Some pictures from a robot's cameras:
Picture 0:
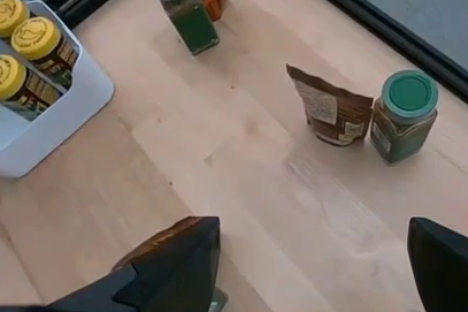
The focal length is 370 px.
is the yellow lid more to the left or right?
left
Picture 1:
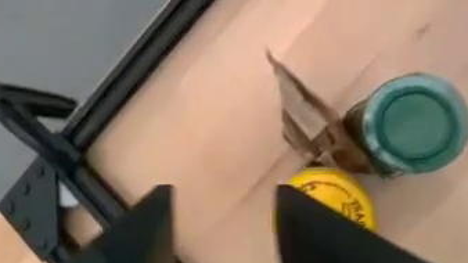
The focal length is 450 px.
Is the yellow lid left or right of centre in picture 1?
right
